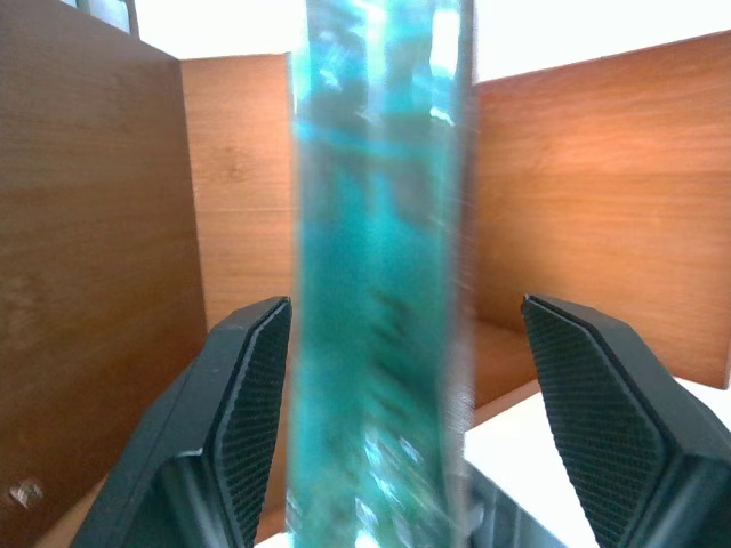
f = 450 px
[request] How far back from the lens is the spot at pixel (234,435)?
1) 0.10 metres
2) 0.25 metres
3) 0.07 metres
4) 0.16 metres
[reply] 3) 0.07 metres
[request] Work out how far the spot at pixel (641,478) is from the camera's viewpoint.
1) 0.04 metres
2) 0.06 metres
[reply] 2) 0.06 metres
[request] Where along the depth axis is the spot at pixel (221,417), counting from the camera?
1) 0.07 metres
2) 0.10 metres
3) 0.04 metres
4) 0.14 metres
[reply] 1) 0.07 metres
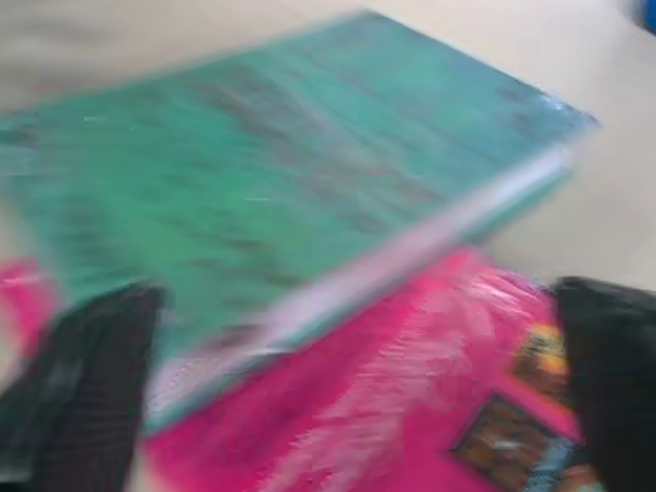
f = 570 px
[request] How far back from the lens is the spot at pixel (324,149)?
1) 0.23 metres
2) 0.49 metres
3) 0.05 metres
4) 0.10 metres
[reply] 1) 0.23 metres
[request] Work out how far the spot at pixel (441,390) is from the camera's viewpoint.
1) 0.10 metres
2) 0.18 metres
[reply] 2) 0.18 metres
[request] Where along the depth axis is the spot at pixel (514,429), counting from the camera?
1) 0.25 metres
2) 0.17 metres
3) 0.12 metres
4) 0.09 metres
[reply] 2) 0.17 metres
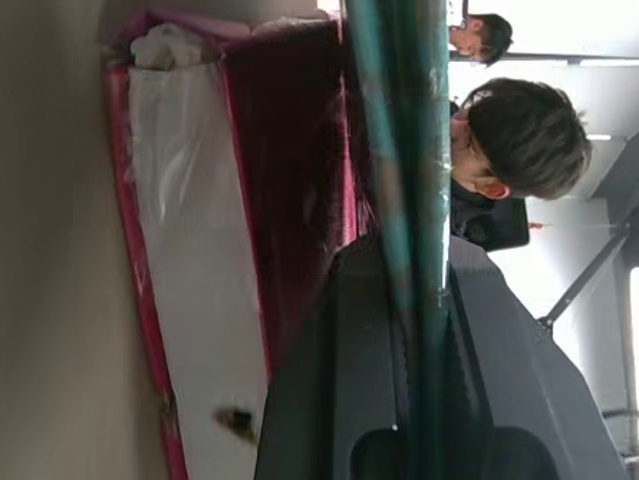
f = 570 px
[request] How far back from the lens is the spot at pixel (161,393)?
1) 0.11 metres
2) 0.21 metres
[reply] 1) 0.11 metres
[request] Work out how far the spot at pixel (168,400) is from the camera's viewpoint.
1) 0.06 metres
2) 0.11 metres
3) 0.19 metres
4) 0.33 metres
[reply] 2) 0.11 metres
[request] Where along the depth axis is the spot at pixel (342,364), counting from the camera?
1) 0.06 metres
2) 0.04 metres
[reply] 1) 0.06 metres
